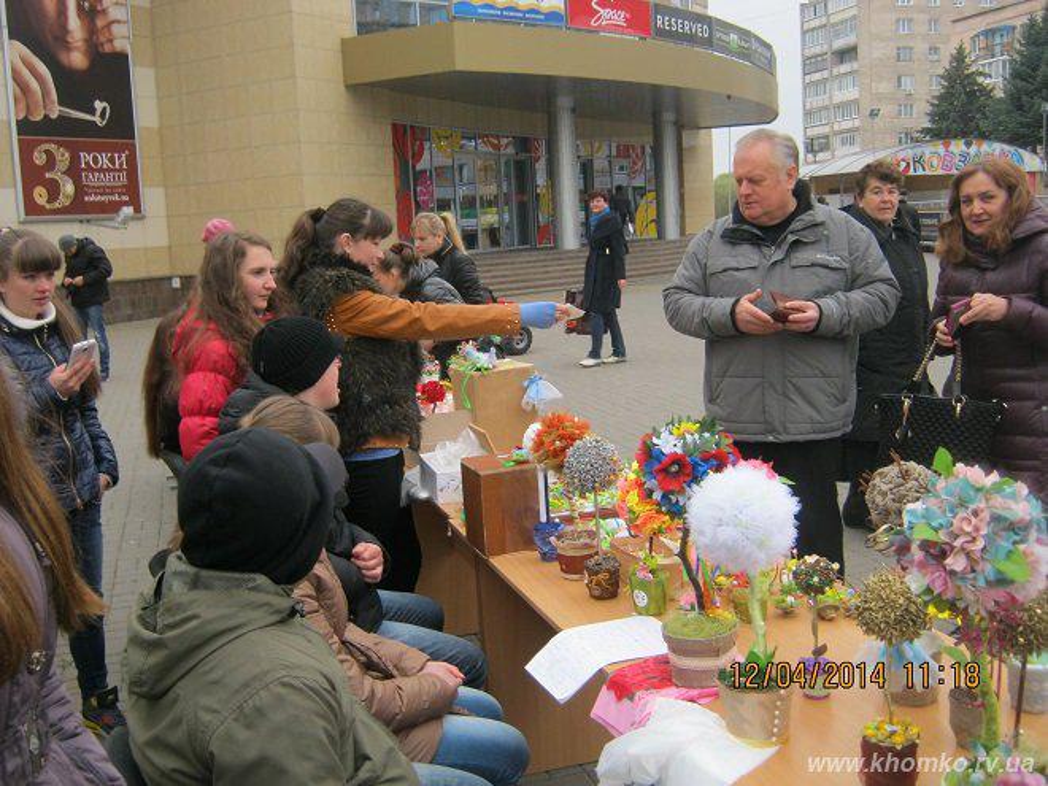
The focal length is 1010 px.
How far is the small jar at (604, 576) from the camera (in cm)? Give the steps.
Endpoints: (602, 552), (602, 600)
Physical size: about 13.1 cm
Apparent size = 600 - 552 = 48 px
Depth = focal length * physical size / apparent size = 1010 * 13.1 / 48 = 275.6 cm
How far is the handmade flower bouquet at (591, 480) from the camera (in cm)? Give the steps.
Endpoints: (618, 454), (596, 549)
Physical size: about 28.5 cm
Apparent size = sqrt((618 - 596)^2 + (549 - 454)^2) = 98 px
Depth = focal length * physical size / apparent size = 1010 * 28.5 / 98 = 293.7 cm
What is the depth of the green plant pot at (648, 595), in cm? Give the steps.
Endpoints: (648, 569), (648, 615)
Physical size: about 12.2 cm
Apparent size = 615 - 569 = 46 px
Depth = focal length * physical size / apparent size = 1010 * 12.2 / 46 = 267.9 cm
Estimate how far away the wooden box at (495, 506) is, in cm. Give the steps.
Endpoints: (491, 454), (491, 557)
Physical size: about 33.2 cm
Apparent size = 557 - 454 = 103 px
Depth = focal length * physical size / apparent size = 1010 * 33.2 / 103 = 325.6 cm
